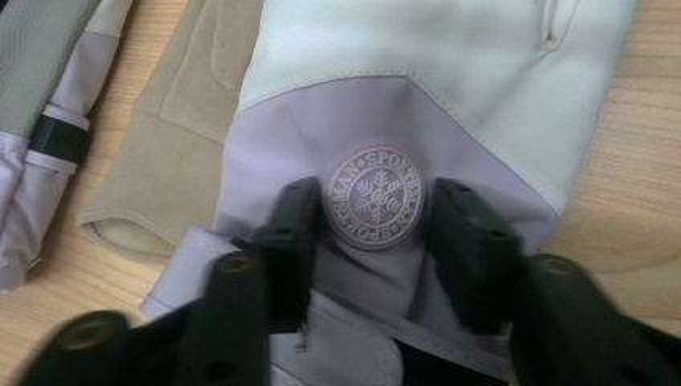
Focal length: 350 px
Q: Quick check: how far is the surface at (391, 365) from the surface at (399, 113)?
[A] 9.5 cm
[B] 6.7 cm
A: [B]
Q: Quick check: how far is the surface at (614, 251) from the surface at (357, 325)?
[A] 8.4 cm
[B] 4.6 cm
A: [A]
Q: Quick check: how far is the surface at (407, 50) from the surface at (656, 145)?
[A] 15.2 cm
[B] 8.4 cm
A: [B]
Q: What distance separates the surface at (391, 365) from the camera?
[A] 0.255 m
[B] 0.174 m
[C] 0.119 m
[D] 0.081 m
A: [D]
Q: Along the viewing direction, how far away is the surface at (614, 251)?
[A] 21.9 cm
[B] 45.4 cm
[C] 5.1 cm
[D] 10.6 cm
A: [D]
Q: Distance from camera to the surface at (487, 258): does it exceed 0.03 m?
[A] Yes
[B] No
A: [A]
